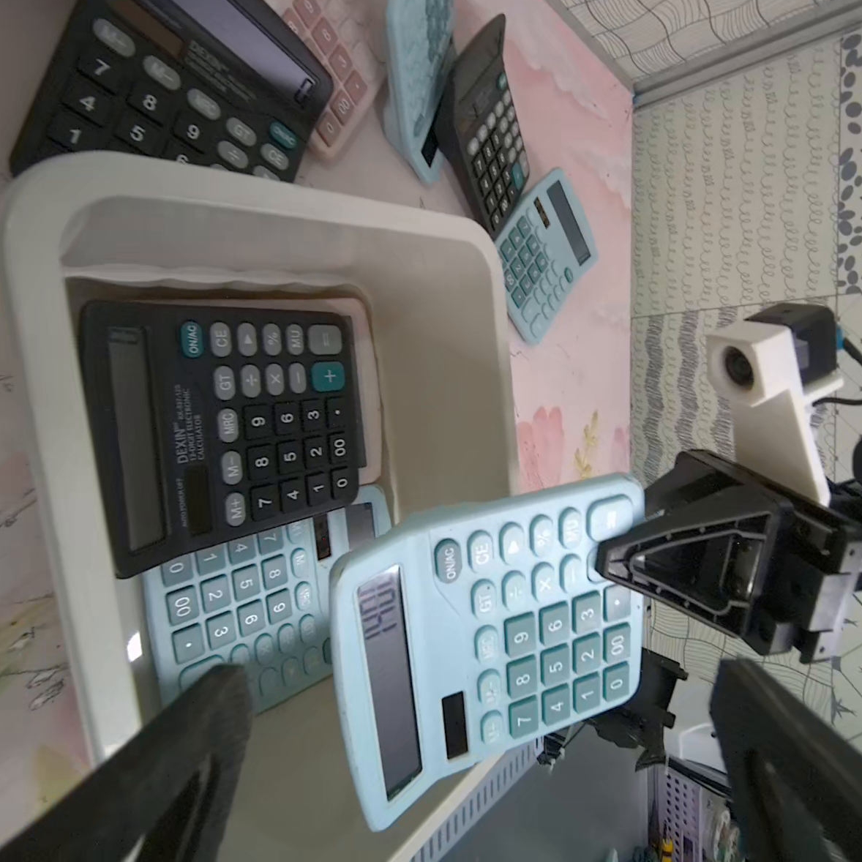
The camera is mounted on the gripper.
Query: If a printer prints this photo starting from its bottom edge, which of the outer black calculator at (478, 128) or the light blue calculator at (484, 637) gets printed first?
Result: the light blue calculator
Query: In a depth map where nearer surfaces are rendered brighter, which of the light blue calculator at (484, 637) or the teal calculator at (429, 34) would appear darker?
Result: the teal calculator
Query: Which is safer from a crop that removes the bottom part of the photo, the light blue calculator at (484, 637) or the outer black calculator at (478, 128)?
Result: the outer black calculator
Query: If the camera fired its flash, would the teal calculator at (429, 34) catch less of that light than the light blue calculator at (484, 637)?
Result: yes
